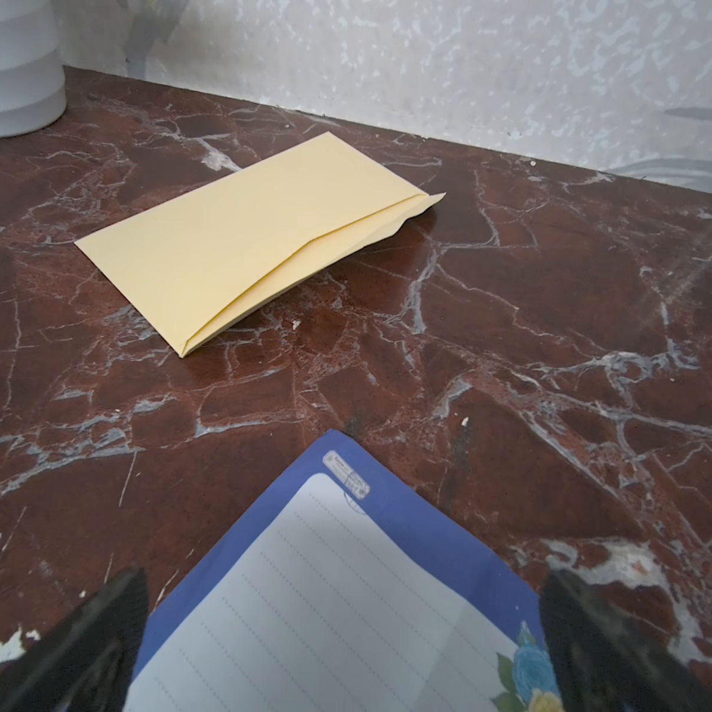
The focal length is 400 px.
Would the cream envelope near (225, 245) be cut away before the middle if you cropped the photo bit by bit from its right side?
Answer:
No.
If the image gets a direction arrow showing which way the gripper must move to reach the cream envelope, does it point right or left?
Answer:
Left.
